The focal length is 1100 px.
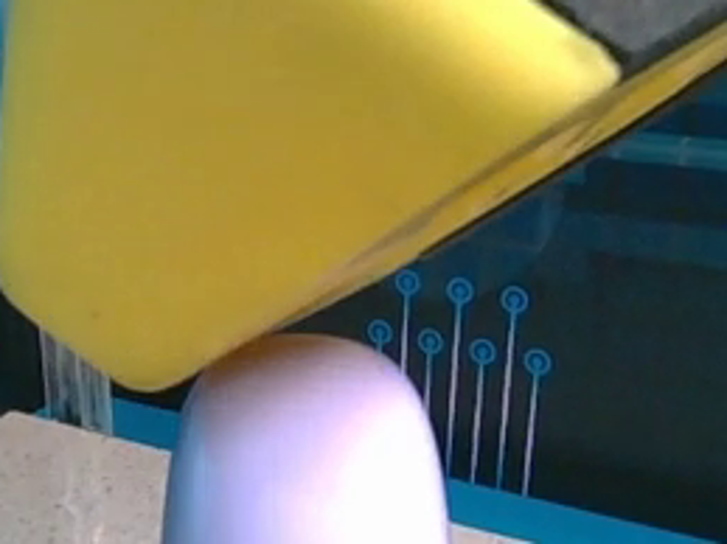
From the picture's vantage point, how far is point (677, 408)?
675 millimetres

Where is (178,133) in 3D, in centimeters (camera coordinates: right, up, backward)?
(-1.0, 0.8, -6.0)

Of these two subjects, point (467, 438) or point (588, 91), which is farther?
point (467, 438)

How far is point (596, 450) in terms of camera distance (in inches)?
27.72

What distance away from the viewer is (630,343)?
26.64 inches

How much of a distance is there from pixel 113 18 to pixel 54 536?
0.645m

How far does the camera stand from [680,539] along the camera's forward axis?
688 millimetres

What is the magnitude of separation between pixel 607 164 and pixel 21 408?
0.473 meters

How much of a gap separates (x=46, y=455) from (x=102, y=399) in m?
0.102

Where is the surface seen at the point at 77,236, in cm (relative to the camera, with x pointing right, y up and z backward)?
(-1.8, 0.2, -6.7)

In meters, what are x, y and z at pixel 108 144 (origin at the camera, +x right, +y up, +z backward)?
(-0.015, 0.007, -0.063)

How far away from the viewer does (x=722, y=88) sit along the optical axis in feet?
2.019

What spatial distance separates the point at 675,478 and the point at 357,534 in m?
0.658

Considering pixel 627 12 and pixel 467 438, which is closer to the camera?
pixel 627 12

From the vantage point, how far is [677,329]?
662mm

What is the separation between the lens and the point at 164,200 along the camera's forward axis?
0.206 feet

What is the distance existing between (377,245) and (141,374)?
0.022m

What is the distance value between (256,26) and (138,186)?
0.014 meters

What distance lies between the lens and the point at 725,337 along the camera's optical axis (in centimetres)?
65.2

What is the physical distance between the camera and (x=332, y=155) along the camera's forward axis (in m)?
0.056
